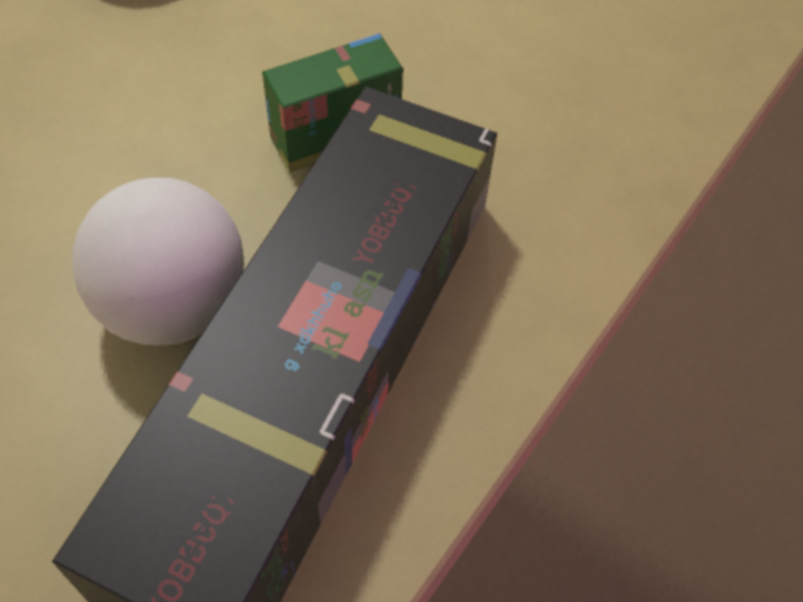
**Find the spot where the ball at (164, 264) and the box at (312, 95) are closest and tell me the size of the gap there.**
5.3 cm

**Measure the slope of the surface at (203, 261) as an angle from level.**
51 deg

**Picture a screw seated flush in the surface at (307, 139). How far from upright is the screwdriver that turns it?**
90 deg

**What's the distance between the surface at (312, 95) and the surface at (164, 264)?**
11.1 cm

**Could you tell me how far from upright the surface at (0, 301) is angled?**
90 deg

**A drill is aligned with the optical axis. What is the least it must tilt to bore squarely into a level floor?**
32 deg

